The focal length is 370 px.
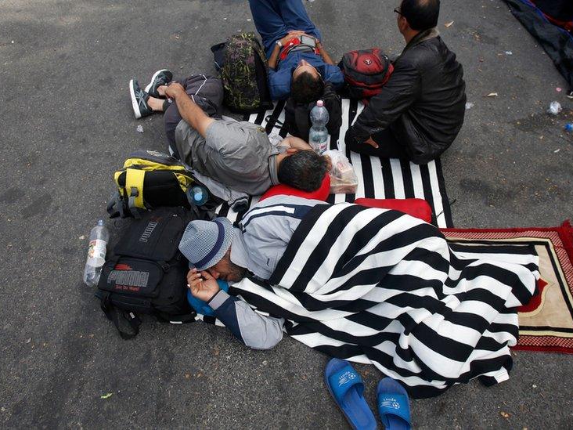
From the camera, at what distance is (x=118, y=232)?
10.8 feet

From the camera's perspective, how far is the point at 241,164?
9.75ft

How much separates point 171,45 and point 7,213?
9.36 ft

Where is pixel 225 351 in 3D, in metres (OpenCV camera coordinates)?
(-0.43, 0.97, 2.65)

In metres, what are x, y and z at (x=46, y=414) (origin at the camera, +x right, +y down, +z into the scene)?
(-1.56, 1.30, 2.47)

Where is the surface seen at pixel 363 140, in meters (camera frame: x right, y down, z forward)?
(0.72, -0.69, 3.38)

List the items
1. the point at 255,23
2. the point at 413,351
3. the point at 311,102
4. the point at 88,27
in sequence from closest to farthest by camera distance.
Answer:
1. the point at 413,351
2. the point at 311,102
3. the point at 255,23
4. the point at 88,27

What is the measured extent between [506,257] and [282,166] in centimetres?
190

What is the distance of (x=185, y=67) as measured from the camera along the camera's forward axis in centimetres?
466

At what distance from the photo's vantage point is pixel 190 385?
2522 mm

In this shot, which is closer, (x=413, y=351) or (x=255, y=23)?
(x=413, y=351)

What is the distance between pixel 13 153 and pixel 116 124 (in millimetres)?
1023

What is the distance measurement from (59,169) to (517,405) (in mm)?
4326

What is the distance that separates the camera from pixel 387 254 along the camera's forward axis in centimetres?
235

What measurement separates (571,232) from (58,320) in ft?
13.6

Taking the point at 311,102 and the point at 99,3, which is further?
the point at 99,3

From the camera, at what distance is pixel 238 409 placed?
2.42 metres

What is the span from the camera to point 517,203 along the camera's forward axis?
328cm

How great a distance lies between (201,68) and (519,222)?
3.92 m

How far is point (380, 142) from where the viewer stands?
353 centimetres

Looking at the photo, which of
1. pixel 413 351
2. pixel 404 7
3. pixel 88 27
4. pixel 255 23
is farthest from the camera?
pixel 88 27

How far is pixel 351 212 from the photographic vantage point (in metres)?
2.48
